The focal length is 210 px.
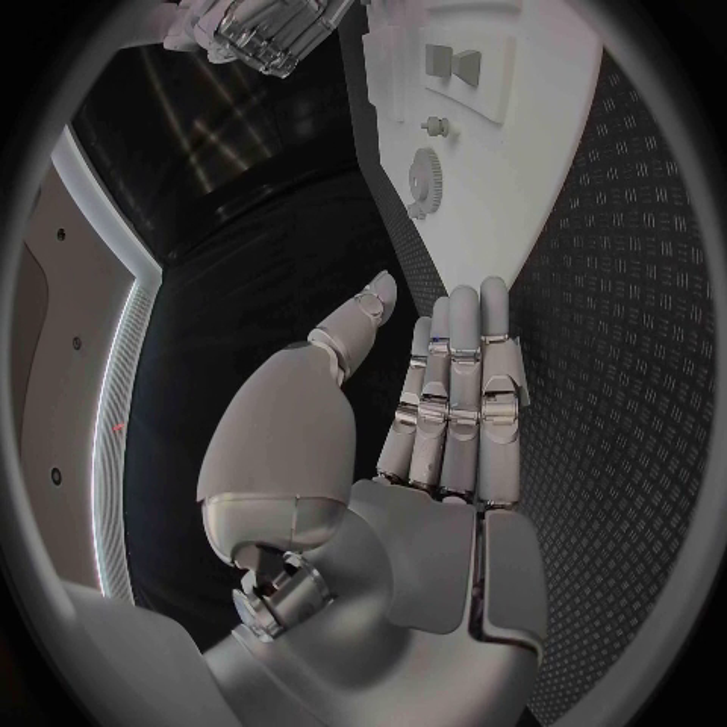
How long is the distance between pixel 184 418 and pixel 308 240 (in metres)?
0.965

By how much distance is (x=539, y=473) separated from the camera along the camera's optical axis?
133 millimetres

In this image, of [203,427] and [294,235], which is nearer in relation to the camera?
[203,427]

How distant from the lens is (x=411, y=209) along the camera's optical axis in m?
0.244

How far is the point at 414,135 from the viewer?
0.196m

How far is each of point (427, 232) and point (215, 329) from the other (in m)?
1.069

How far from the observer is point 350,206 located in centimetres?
102.0

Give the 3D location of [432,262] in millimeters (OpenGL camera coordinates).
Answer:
(95, 115, -272)

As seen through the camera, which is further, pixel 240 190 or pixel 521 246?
pixel 240 190

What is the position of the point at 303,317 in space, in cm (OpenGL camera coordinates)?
(-26.4, 16.0, -86.3)

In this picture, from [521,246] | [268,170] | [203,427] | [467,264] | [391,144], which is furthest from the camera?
[268,170]

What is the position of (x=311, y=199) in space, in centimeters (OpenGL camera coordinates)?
(-32.3, 79.2, -107.5)

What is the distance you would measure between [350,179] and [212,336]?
107.8 cm

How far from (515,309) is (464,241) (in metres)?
0.077

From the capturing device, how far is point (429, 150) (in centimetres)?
17.4

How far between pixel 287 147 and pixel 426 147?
1227mm

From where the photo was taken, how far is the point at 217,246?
107.2cm

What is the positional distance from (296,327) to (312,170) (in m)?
0.882

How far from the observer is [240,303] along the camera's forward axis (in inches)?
36.50

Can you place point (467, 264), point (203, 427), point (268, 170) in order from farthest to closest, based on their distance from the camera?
point (268, 170), point (203, 427), point (467, 264)

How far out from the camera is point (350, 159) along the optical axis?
1.079m

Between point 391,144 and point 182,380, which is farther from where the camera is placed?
point 182,380

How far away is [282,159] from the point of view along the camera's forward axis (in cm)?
96.3
